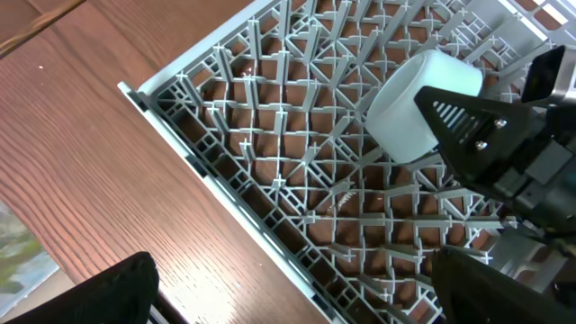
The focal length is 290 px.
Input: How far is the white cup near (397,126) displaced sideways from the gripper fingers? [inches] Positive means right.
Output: 3.8
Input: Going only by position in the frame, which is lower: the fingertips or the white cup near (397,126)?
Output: the fingertips
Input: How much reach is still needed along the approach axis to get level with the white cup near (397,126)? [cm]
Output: 17.8
